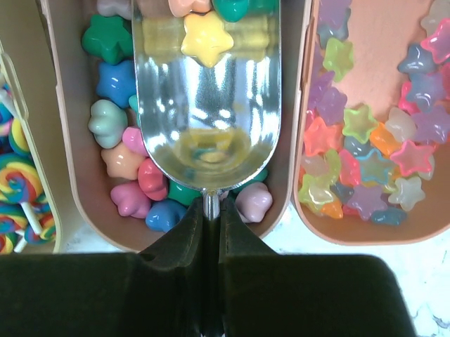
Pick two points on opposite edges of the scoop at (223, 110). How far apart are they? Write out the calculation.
Physical size ~ 5.7 cm
Endpoints: (138, 110), (280, 110)
Size in pixels = 280 - 138 = 142 px
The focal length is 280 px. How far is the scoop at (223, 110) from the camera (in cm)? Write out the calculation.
Distance = focal length * physical size / size in pixels = 280 * 5.7 / 142 = 11.2 cm
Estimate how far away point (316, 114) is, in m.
0.144
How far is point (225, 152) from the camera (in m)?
0.112
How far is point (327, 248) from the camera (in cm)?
19.4
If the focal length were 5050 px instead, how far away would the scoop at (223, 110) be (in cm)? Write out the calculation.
Distance = focal length * physical size / size in pixels = 5050 * 5.7 / 142 = 202.7 cm
